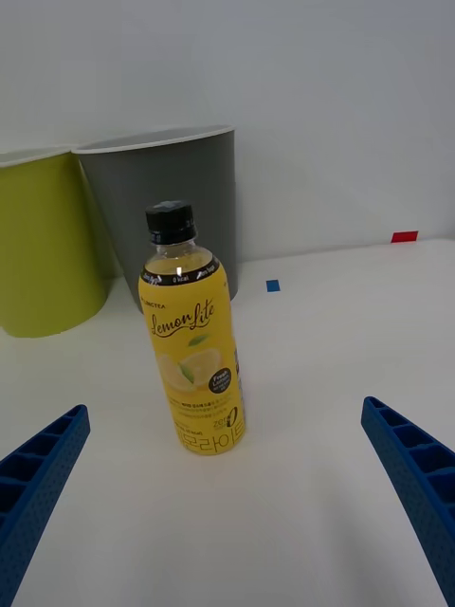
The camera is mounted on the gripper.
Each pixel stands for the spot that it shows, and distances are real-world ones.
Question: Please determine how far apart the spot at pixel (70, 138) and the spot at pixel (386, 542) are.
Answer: approximately 612 mm

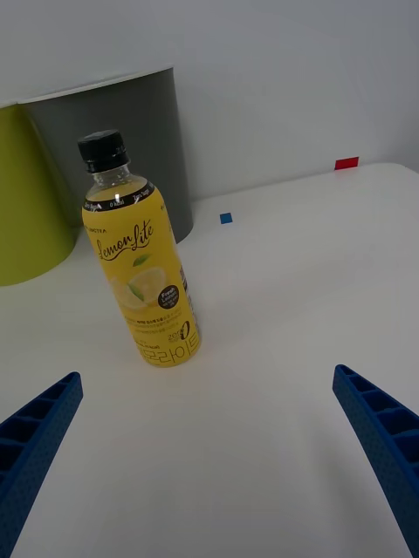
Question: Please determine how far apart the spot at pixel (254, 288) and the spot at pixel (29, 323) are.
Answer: approximately 281 mm

